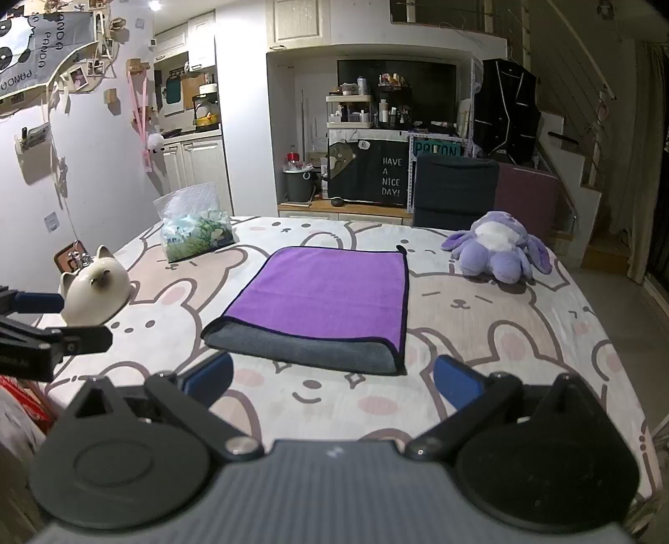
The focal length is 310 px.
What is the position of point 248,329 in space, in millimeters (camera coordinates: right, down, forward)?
(-132, 69, 459)

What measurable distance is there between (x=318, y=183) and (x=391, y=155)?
70.5 cm

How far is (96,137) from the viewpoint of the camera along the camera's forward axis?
82.4 cm

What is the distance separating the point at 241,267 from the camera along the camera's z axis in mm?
650

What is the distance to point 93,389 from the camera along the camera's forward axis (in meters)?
0.07

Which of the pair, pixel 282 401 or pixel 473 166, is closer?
pixel 282 401

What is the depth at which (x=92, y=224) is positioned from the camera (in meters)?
0.90

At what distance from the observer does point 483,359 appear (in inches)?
16.19

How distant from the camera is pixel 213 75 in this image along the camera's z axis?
7.307 ft

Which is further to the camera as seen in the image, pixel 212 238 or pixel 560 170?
pixel 560 170

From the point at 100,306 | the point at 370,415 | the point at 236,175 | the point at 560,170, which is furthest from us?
the point at 236,175

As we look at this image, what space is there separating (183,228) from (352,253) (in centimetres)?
40.0

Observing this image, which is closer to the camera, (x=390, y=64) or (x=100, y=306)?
(x=100, y=306)

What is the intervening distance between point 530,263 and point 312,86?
2403mm

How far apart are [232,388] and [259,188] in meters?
2.29

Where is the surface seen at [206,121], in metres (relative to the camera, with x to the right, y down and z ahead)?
(-1.085, -1.371, 2.214)

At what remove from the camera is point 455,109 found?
2089mm

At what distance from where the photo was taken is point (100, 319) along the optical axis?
0.49 meters

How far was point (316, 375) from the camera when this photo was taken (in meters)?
0.41

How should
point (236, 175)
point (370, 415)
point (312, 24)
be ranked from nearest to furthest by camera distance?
1. point (370, 415)
2. point (312, 24)
3. point (236, 175)

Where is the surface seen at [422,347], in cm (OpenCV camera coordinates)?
(13.1, 9.4, 44.3)

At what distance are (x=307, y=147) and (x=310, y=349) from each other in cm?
253.7

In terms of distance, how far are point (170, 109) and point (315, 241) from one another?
122.40 inches
